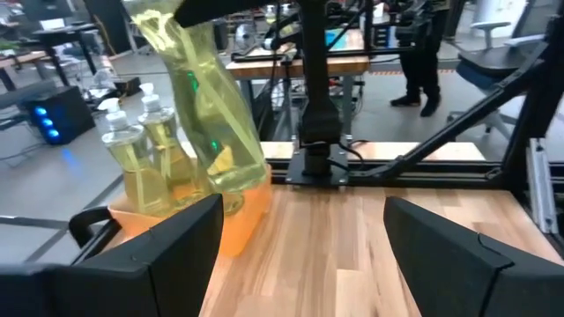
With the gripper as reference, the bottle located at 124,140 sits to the left.
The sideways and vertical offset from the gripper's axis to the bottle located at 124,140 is 25.6 cm to the left and 6.4 cm down.
